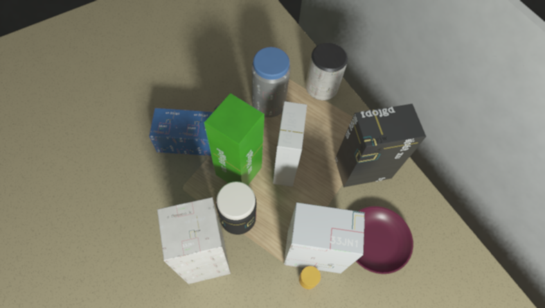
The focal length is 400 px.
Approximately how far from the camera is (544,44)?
2.496ft

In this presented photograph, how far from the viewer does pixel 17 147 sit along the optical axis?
2.655 feet

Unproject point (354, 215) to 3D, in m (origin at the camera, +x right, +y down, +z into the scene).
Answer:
(0.123, 0.093, 0.603)

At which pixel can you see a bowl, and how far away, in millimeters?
[385,241], 754 millimeters

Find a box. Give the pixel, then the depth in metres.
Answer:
[236, 140], 0.601 metres

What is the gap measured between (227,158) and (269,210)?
0.515 ft

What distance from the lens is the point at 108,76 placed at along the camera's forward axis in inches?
35.14

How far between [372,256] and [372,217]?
0.07 metres

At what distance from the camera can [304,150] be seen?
2.734 feet

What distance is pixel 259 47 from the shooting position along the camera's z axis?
3.105 feet

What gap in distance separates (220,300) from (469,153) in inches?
30.38

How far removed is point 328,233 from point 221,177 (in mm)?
280

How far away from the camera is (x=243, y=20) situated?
0.98 m

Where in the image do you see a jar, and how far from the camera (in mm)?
(236,208), 661 mm

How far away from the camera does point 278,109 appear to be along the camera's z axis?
0.84 metres

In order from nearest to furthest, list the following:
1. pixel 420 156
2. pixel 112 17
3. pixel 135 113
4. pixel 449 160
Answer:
1. pixel 135 113
2. pixel 112 17
3. pixel 449 160
4. pixel 420 156

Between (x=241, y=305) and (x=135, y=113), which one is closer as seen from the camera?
(x=241, y=305)

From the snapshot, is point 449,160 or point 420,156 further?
point 420,156

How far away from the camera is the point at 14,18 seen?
1.95 metres

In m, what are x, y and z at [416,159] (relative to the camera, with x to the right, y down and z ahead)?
(0.469, 0.018, 1.310)
